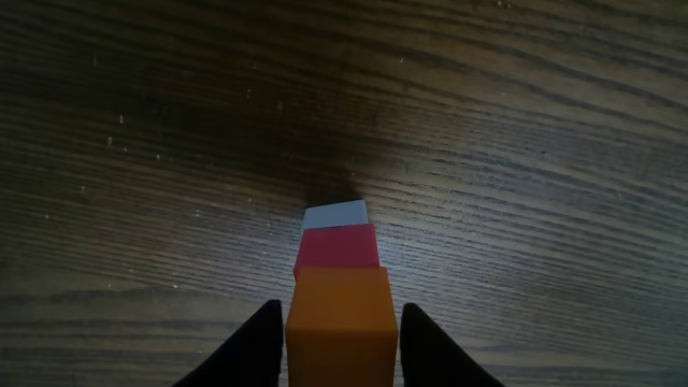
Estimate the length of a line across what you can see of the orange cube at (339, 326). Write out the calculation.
True size ≈ 2.5 cm
Edge pixels: (286, 326), (396, 326)
Apparent size = 396 - 286 = 110 px
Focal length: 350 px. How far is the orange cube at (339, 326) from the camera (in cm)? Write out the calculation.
Depth = focal length * true size / apparent size = 350 * 2.5 / 110 = 8.0 cm
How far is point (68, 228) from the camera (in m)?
0.16
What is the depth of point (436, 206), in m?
0.15
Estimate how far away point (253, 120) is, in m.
0.14
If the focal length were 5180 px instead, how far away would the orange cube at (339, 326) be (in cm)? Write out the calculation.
Depth = focal length * true size / apparent size = 5180 * 2.5 / 110 = 117.7 cm
